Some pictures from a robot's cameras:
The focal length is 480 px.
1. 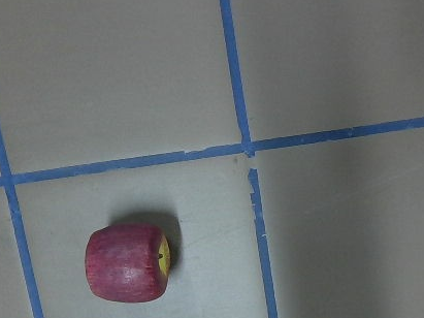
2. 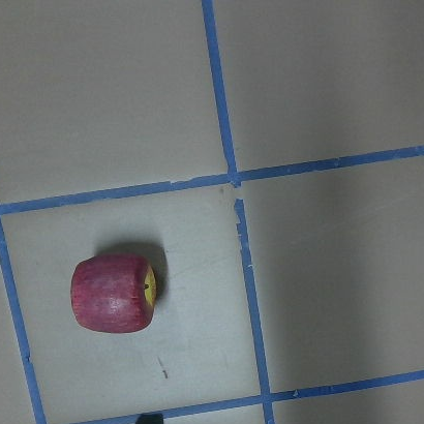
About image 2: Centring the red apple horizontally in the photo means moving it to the right.
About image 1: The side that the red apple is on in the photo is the left.
